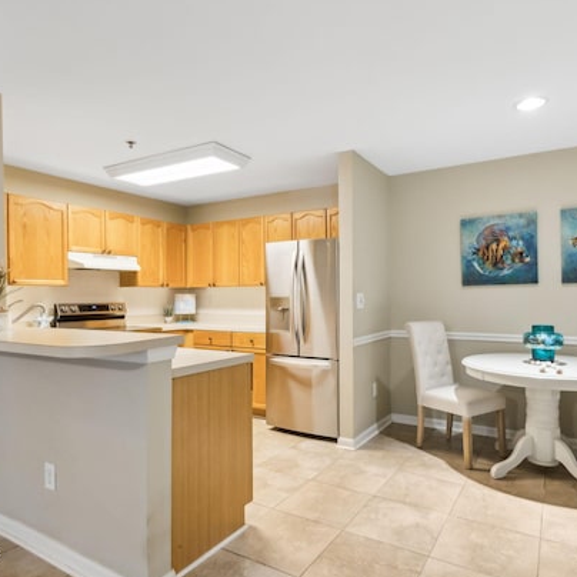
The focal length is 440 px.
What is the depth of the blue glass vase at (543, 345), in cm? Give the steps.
Endpoints: (522, 342), (563, 342)
Actual size ~ 28.5 cm
Apparent size = 563 - 522 = 41 px
Depth = focal length * actual size / apparent size = 440 * 28.5 / 41 = 305.9 cm
